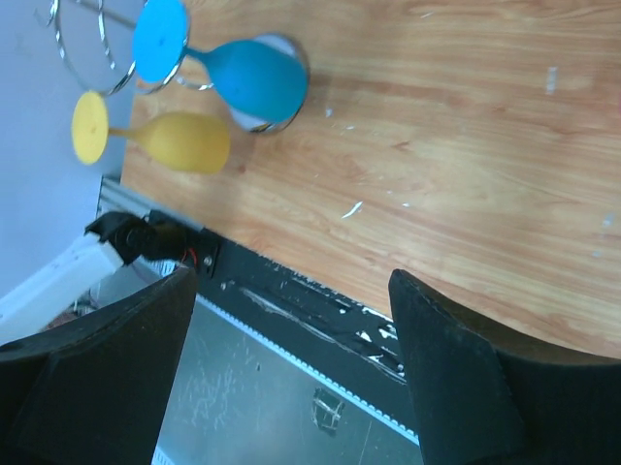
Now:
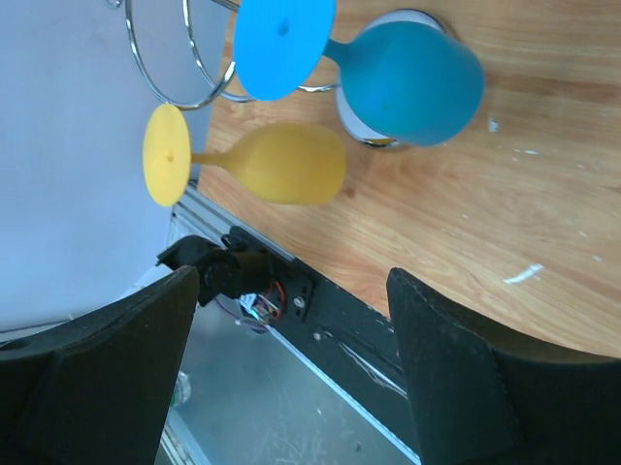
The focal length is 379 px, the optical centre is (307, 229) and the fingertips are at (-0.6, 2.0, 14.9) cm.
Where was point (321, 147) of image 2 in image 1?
[209, 128]
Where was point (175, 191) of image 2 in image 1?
[96, 152]
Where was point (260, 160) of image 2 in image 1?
[162, 134]
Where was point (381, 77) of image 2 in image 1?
[232, 74]
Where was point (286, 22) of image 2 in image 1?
[164, 37]
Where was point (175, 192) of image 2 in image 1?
[97, 153]
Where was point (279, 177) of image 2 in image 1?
[177, 148]
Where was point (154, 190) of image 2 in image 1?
[81, 153]
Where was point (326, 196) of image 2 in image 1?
[218, 165]
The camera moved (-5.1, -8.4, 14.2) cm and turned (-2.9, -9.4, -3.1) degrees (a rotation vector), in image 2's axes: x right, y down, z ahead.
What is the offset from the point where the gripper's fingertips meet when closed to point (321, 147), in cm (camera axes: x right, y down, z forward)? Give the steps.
Same point in image 1: (209, 128)
Lens distortion: small
Corrected for the turn = (209, 128) rotated by (2.9, 9.4, 3.1) degrees = (278, 107)
Parallax in x = 278 − 321 = -43 px
Pixels from centre = 278 − 307 = -29 px
Depth = (focal length × move right − pixels from centre × move ahead) ÷ parallax = (379 × (-5.1) − (-29) × 14.2) ÷ (-43) = (-1932.9 − (-411.8)) ÷ (-43) = -1521.1 ÷ (-43) = 35.4 cm
Right of the camera = (x − centre x) × depth ÷ focal length = (321 − 307) × 35.4 ÷ 379 = 1.3 cm
Down from the camera = (y − centre y) × depth ÷ focal length = (147 − 229) × 35.4 ÷ 379 = -7.7 cm
From the fingertips = (right, down, depth) − fingertips = (1.3, -7.7, 35.4) − (-0.6, 2.0, 14.9) = (1.9, -9.7, 20.5) cm
If I closed now, would that point be between the fingertips? no
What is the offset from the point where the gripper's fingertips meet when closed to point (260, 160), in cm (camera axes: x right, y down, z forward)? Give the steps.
Same point in image 1: (162, 134)
Lens distortion: small
Corrected for the turn = (162, 134) rotated by (2.9, 9.4, 3.1) degrees = (234, 112)
Parallax in y = 112 − 160 = -48 px
Pixels from centre = 112 − 229 = -117 px
Depth = (focal length × move down − pixels from centre × move ahead) ÷ parallax = (379 × (-8.4) − (-117) × 14.2) ÷ (-48) = (-3183.6 − (-1661.4)) ÷ (-48) = -1522.2 ÷ (-48) = 31.7 cm
Right of the camera = (x − centre x) × depth ÷ focal length = (260 − 307) × 31.7 ÷ 379 = -3.9 cm
Down from the camera = (y − centre y) × depth ÷ focal length = (160 − 229) × 31.7 ÷ 379 = -5.8 cm
From the fingertips = (right, down, depth) − fingertips = (-3.9, -5.8, 31.7) − (-0.6, 2.0, 14.9) = (-3.3, -7.8, 16.8) cm
If I closed now, would that point be between the fingertips? no
